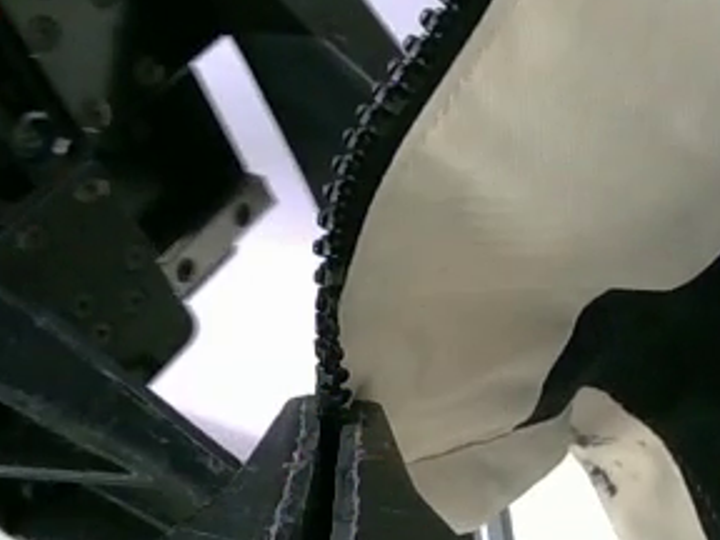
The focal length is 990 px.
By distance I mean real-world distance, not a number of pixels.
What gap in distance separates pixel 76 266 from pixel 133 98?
0.122 ft

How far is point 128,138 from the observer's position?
0.681 feet

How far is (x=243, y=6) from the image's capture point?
0.196m

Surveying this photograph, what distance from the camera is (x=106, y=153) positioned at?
20.2cm

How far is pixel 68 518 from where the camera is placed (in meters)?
0.186

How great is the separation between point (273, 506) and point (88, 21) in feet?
0.401

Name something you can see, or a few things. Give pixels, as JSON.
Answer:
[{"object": "dark teeth", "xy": [391, 131]}]

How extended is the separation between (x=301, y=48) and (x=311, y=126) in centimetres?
1.9

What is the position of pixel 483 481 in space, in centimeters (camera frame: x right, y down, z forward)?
(2.4, 4.1, 18.7)

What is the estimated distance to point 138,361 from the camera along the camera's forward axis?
0.205 metres

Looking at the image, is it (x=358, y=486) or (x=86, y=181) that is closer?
(x=358, y=486)

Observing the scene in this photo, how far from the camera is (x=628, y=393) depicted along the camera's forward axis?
0.675 feet

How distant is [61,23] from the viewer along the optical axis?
0.599ft

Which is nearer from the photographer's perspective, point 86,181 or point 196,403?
point 86,181

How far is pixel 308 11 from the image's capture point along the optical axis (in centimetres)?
18.7

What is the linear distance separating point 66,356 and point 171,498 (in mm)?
29

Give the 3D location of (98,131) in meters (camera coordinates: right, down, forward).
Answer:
(-0.050, -0.027, 0.190)
